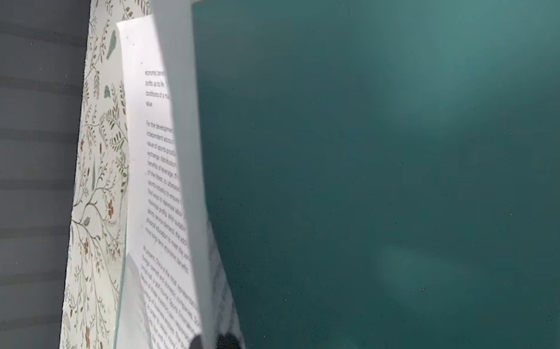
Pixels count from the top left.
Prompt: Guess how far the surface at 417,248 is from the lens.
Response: 9.6 centimeters

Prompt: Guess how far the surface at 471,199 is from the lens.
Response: 8.7 centimeters

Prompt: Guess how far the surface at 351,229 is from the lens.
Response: 11.0 centimeters

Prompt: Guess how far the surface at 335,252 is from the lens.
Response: 11.5 centimeters

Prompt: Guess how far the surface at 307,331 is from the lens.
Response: 12.3 centimeters

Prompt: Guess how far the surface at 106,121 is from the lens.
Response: 32.0 centimeters

